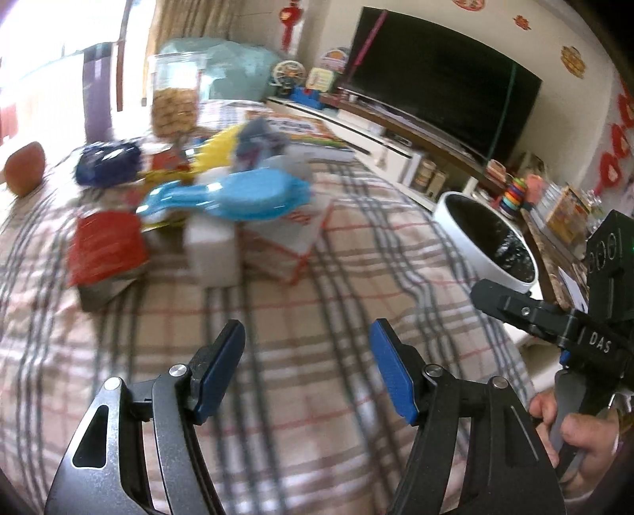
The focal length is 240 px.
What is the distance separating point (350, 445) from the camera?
0.11 meters

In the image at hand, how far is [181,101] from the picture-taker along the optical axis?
30.0cm

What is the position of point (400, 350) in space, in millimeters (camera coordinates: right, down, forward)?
(38, 36, 87)

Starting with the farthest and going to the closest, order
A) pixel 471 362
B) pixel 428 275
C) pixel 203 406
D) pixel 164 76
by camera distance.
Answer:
pixel 164 76 → pixel 428 275 → pixel 471 362 → pixel 203 406

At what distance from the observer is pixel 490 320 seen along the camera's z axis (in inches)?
7.31

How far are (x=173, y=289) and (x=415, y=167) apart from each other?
1429 millimetres

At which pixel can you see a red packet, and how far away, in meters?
(105,253), 0.112 meters

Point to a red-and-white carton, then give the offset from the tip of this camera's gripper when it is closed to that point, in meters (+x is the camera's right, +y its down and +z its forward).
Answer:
(291, 241), offset (-0.009, -0.047, 0.032)

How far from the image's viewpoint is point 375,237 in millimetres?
234

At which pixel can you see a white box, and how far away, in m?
(212, 253), 0.133 m

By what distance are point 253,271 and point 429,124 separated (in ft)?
5.06

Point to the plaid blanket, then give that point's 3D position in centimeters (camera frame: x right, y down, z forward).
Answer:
(300, 301), at (-0.3, 2.8, 16.8)

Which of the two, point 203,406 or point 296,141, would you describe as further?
point 296,141

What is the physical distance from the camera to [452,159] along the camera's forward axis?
3.574 ft

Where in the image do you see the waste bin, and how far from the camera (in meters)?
(473, 234), 0.371 meters

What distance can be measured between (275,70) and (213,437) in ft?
6.67

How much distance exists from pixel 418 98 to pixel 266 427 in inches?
65.44

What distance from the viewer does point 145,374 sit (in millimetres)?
109

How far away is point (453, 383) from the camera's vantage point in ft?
0.21

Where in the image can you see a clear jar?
(176, 97)

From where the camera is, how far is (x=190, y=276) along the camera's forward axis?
0.16 meters

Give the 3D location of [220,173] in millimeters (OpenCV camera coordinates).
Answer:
(-62, -63, 162)

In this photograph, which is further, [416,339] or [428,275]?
[428,275]
